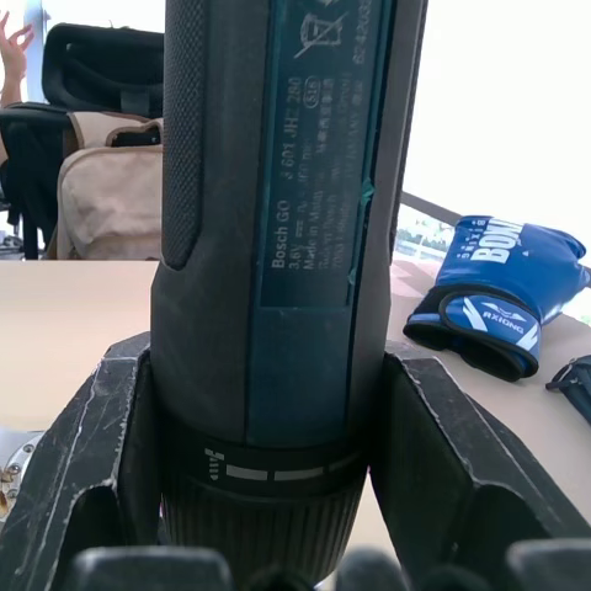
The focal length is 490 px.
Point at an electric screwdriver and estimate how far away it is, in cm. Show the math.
Position in the image: (271, 301)
Endpoints: (155, 283), (388, 295)
Size in pixels = √((388 - 155)² + (295 - 283)²) = 233 px
Real size ≈ 3.3 cm
Depth = focal length × real size / size in pixels = 490 × 3.3 / 233 = 6.9 cm
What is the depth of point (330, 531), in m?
0.081
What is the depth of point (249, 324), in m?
0.065
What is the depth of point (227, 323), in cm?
6.5
